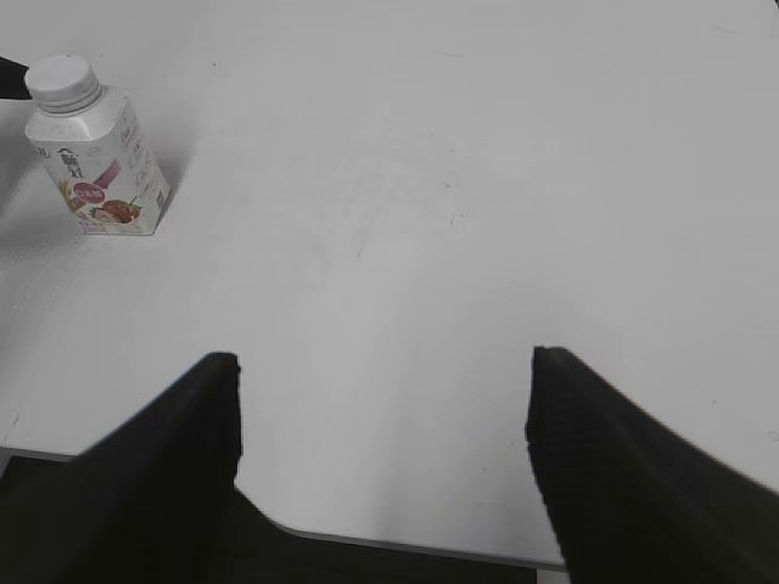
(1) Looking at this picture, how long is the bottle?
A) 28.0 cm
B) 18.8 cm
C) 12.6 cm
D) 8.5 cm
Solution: C
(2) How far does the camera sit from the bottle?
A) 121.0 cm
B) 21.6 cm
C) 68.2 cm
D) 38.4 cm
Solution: D
